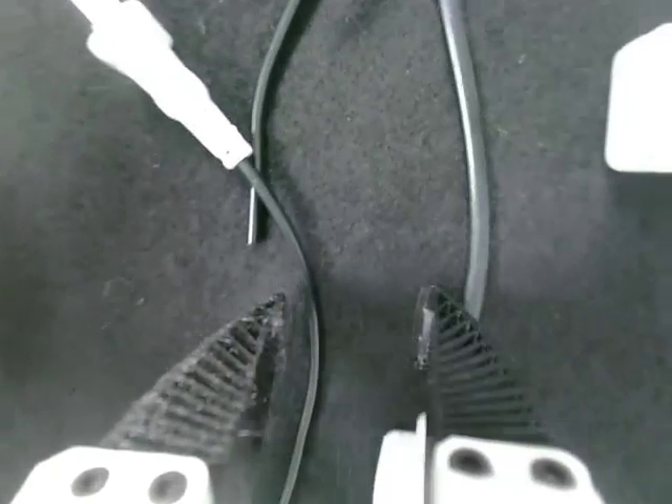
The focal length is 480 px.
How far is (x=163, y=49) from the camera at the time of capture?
4.59 inches

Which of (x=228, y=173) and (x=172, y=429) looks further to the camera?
(x=228, y=173)

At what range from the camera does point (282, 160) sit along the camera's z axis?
0.126 m

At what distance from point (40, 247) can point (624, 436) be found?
17.2cm

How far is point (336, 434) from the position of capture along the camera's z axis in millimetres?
139

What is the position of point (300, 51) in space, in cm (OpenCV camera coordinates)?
(-0.7, -4.9, 12.1)

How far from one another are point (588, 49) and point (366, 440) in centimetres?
11.9

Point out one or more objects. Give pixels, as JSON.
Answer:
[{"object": "black cable", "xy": [306, 265]}]

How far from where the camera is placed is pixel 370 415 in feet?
0.452

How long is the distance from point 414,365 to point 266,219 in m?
0.058

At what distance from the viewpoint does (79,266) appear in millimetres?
136

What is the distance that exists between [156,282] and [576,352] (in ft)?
0.385

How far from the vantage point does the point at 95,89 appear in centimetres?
12.7

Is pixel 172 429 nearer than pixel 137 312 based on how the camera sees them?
Yes

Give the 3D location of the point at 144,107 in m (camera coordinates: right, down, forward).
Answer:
(-0.049, -0.036, 0.126)

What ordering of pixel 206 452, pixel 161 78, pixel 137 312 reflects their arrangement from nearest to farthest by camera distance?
pixel 206 452 → pixel 161 78 → pixel 137 312

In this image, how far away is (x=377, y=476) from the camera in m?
0.140

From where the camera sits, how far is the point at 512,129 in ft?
0.396
